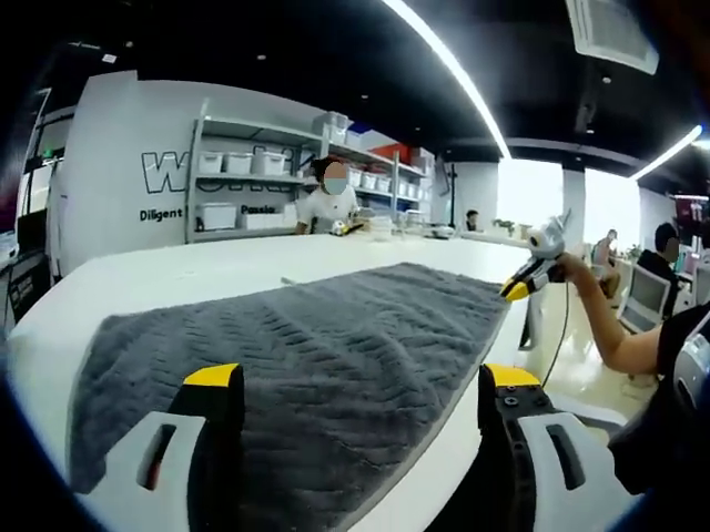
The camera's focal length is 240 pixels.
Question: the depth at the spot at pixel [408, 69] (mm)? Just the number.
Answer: 2244

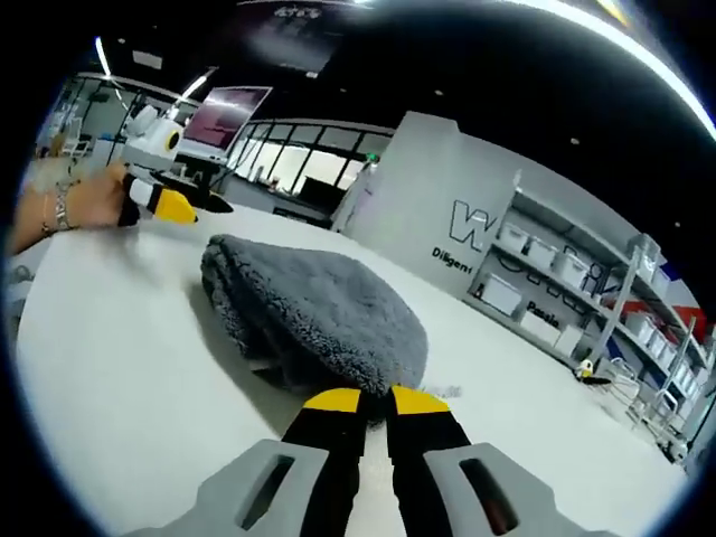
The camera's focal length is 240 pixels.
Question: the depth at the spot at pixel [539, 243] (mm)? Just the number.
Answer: 1803

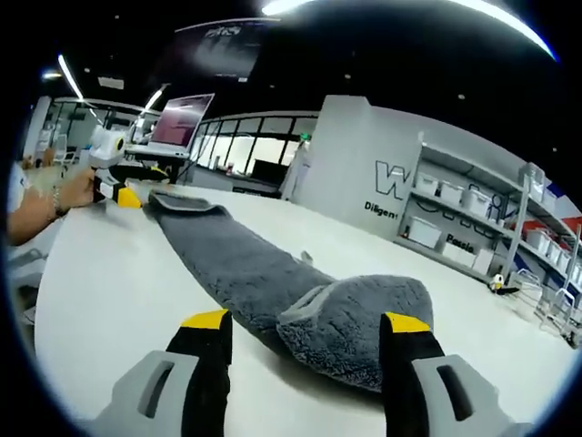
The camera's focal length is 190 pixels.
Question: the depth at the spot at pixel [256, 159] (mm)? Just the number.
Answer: 4199

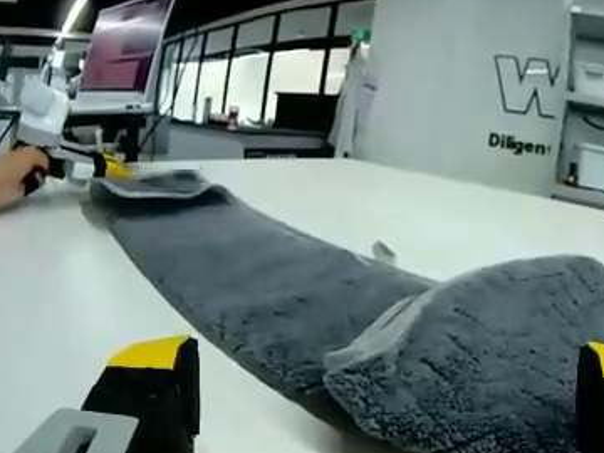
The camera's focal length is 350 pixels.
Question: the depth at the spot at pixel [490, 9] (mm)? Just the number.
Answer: 2141

